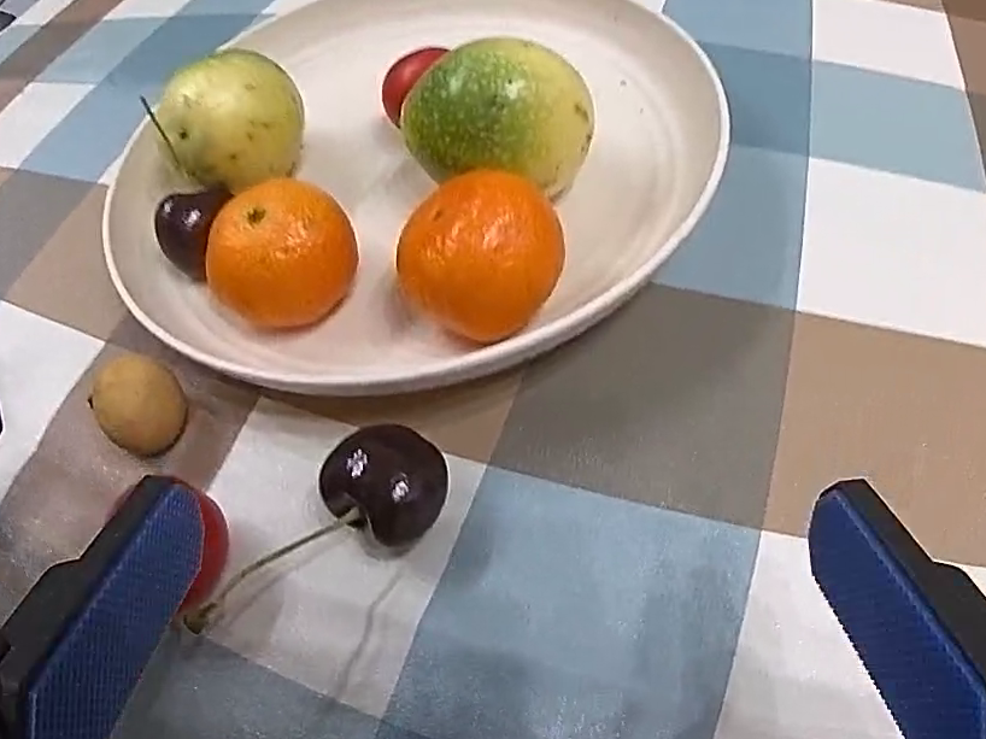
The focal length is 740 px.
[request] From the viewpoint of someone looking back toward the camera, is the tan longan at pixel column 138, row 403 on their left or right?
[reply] Right.
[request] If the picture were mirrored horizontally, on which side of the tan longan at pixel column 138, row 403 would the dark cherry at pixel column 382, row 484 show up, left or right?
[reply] Left.
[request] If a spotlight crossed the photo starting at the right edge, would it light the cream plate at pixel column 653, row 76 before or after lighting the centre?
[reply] Before.
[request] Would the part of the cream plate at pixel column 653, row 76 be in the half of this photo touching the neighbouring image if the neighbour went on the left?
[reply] No.
